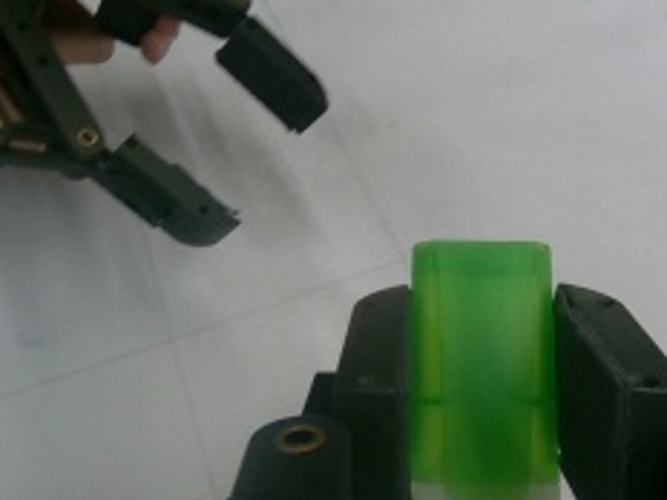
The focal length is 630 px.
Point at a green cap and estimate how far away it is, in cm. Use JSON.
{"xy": [484, 446], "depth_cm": 8.0}
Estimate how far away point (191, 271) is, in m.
0.243
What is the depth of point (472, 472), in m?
0.079
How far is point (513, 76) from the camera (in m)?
0.316
